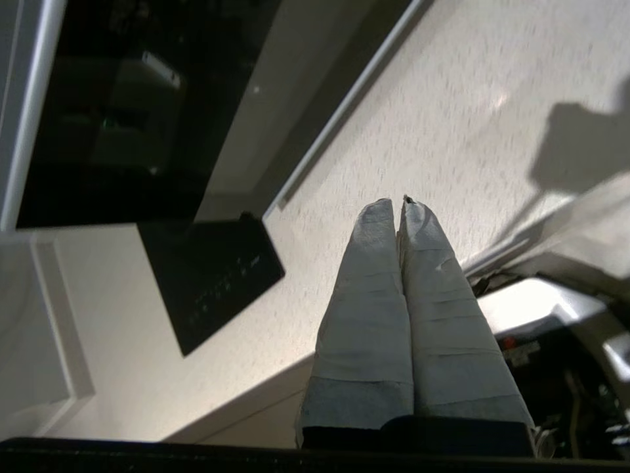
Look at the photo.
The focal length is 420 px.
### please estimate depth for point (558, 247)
about 31.7 cm

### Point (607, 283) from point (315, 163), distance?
about 31.9 cm

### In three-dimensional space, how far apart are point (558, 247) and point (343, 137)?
about 24.8 cm

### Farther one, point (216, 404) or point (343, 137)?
point (216, 404)

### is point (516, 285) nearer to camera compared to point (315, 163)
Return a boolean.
true

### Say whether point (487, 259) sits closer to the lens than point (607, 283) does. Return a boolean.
false

